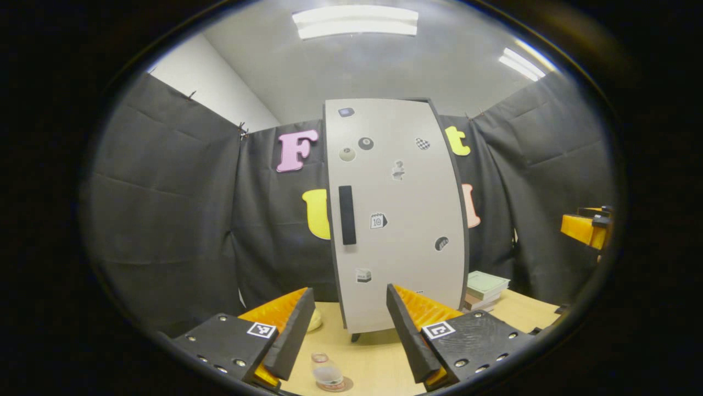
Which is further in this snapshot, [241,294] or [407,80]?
[407,80]

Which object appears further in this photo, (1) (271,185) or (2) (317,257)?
(1) (271,185)

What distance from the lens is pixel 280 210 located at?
0.914 m

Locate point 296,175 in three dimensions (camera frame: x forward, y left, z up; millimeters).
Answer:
(995, 323, 162)

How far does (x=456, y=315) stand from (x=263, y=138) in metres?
1.359

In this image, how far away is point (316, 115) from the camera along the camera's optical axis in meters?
2.351

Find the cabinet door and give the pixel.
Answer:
[399, 214]

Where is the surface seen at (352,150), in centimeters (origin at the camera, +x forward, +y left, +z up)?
(47.3, -0.6, 15.8)

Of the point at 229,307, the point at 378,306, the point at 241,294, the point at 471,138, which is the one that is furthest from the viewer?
the point at 471,138

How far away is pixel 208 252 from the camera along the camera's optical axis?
0.637 m

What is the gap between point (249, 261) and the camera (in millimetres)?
832

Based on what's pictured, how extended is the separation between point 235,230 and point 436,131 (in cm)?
113.1

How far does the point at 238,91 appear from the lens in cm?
123.7

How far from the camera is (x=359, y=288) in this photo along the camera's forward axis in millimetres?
410

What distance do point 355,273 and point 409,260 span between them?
147 mm

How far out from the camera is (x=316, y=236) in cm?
86.3

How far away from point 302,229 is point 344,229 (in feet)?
1.718

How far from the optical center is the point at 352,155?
1.540 feet

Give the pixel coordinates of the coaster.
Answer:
[336, 385]

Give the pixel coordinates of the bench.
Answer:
(378, 362)
